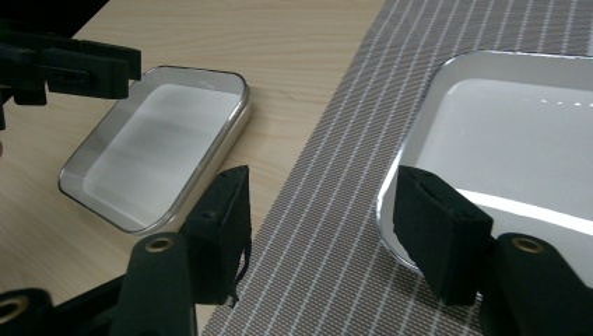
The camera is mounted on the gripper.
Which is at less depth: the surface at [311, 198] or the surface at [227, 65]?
surface at [311, 198]
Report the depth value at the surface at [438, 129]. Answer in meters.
0.199
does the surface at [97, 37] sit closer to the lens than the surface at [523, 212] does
No.
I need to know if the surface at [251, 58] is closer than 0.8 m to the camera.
Yes.
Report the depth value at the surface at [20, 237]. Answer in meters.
0.283
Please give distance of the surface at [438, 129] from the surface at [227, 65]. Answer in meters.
0.218
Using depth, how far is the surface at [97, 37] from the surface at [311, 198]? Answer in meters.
0.473
